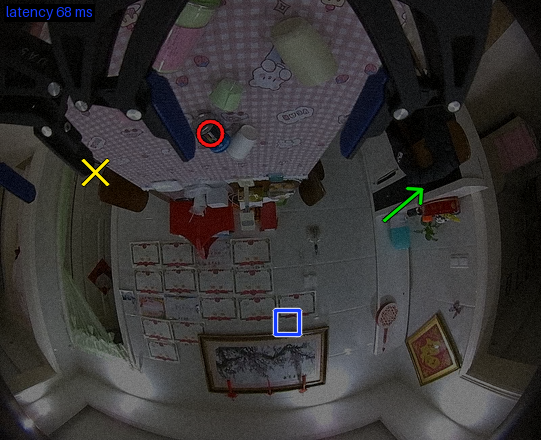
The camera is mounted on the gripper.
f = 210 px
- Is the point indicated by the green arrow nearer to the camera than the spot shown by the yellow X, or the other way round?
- Out of the spot shown by the yellow X and the point indicated by the green arrow, closest to the camera is the point indicated by the green arrow.
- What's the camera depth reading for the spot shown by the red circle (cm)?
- The camera's distance to the spot shown by the red circle comes out to 44.3 centimeters.
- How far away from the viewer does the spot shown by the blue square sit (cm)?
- The spot shown by the blue square lies at roughly 134.6 centimeters from the camera.
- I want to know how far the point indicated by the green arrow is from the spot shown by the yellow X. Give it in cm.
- The spot shown by the yellow X lies at a distance from the point indicated by the green arrow of about 304.6 centimeters.
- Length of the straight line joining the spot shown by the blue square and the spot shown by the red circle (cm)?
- A string stretched from the spot shown by the blue square to the spot shown by the red circle would measure 134.5 centimeters.
